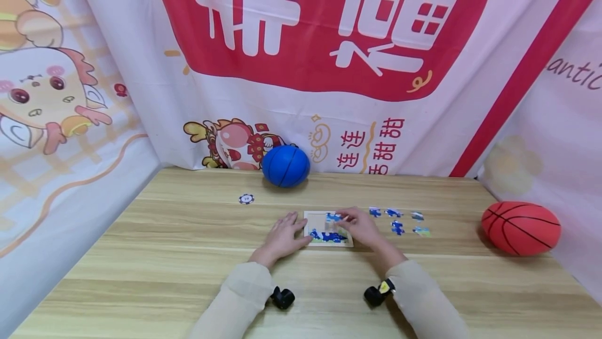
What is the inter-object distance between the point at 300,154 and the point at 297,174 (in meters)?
0.060

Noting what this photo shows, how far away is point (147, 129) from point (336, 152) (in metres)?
0.536

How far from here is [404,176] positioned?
0.743 metres

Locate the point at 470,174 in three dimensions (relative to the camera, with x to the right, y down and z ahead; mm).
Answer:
(544, 21, 746)

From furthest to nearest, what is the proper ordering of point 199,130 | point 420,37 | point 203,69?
point 199,130 > point 203,69 > point 420,37

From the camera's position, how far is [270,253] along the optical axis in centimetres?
42.6

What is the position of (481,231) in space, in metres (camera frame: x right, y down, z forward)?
(0.429, 0.169, 0.550)

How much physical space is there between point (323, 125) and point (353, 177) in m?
0.209

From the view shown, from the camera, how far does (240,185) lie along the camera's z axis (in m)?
0.663

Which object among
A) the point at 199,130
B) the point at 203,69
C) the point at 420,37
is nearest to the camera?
the point at 420,37

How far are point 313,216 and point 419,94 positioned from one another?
1.434 ft

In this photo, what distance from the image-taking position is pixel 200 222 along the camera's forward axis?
54.5 centimetres

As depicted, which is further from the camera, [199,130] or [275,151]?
[199,130]

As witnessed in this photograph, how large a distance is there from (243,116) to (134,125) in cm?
29.1

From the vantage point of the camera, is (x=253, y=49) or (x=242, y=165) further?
(x=242, y=165)

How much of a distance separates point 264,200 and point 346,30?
0.486 metres

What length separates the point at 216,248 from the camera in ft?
1.602

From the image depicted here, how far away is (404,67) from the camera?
52.5cm

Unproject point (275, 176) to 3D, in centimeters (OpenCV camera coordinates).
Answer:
(-7.8, 2.2, 59.0)

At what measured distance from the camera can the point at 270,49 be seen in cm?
49.6

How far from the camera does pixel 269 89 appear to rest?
0.559m

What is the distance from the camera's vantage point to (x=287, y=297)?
386 mm

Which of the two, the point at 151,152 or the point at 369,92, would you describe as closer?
the point at 369,92
